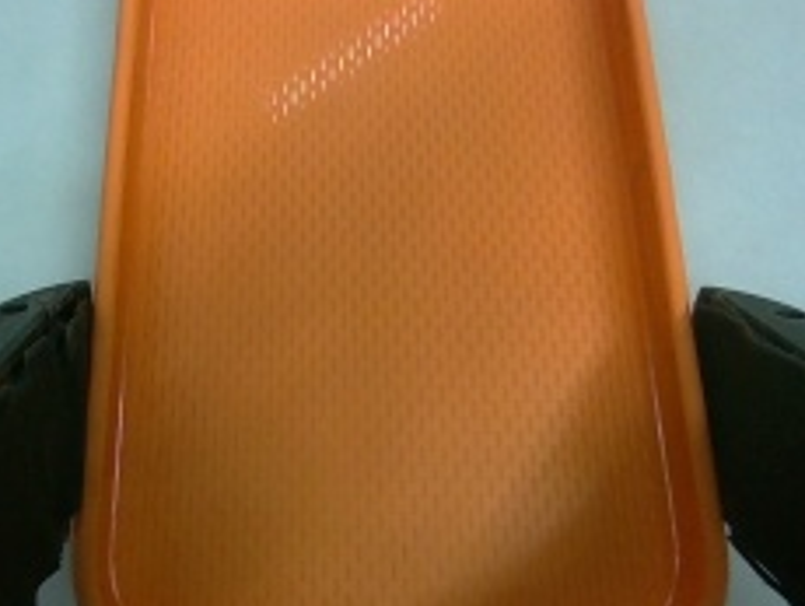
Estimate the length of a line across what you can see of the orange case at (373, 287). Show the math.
Actual size ~ 7.0 cm
Opposite edges: (99, 287), (684, 287)
Apparent size = 684 - 99 = 585 px
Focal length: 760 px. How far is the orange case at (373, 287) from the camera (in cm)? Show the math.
Depth = focal length * actual size / apparent size = 760 * 7.0 / 585 = 9.1 cm
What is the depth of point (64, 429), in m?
0.084
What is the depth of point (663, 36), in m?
0.120
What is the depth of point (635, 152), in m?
0.097
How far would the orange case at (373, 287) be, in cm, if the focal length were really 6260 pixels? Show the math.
Depth = focal length * actual size / apparent size = 6260 * 7.0 / 585 = 74.9 cm
